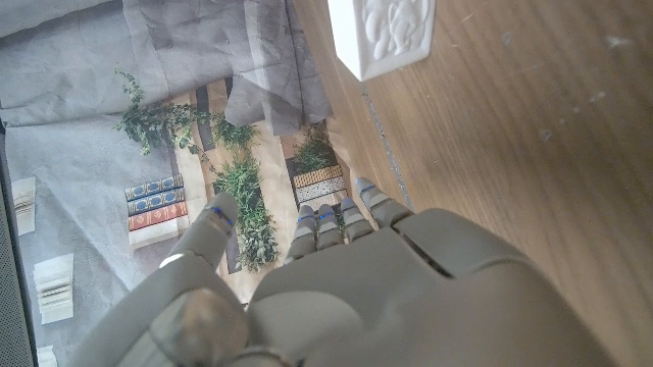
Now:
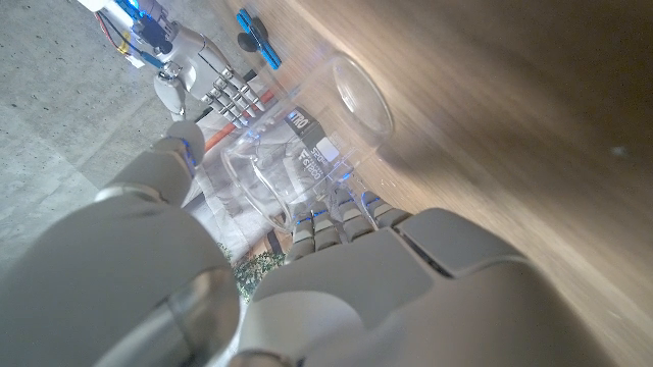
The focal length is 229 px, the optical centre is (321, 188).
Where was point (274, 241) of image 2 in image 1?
[204, 97]
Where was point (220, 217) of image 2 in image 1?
[139, 42]
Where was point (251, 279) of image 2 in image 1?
[157, 127]
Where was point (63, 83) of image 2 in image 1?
out of view
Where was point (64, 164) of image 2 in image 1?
out of view
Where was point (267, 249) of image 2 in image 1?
[191, 102]
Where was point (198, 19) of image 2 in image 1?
out of view
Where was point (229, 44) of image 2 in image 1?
out of view
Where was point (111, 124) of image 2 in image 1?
out of view
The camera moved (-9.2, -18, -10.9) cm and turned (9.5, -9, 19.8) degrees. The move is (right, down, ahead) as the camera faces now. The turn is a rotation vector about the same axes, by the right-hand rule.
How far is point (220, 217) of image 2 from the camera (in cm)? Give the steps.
In image 1: (139, 42)
Lens distortion: small, but non-square pixels can throw off triangulation
Estimated depth ~ 84.2 cm
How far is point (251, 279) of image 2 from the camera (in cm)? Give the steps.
In image 1: (157, 127)
Lens distortion: small, but non-square pixels can throw off triangulation
Estimated depth ~ 72.9 cm
